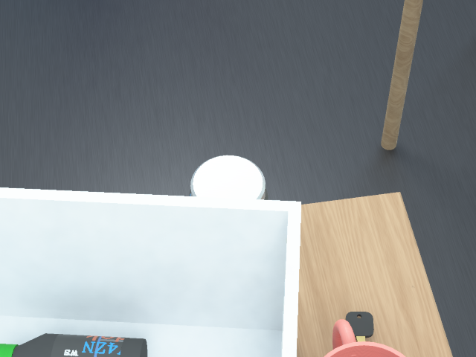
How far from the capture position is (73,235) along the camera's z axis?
27.49 inches

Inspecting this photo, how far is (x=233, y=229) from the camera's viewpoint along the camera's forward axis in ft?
2.227

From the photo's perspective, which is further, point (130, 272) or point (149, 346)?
point (149, 346)

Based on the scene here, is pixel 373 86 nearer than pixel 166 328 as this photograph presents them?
No

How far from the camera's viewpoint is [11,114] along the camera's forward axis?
1805mm

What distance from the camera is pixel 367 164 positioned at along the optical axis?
67.82 inches

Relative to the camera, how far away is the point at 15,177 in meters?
1.714

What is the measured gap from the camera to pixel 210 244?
2.282 feet

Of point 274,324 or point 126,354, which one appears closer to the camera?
point 126,354

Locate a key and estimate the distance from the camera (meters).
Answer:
(361,324), 0.792 meters

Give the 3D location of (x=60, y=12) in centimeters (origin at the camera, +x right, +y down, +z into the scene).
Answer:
(-36.3, -34.0, 197.5)

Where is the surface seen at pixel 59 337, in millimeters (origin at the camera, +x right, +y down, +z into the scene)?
(-137, 121, 738)

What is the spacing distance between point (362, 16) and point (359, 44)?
8.0cm

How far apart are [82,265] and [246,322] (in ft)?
0.472

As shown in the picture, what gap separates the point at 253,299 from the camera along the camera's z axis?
75.3cm

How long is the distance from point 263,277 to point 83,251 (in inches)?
5.34

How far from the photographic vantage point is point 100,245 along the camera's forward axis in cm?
70.6
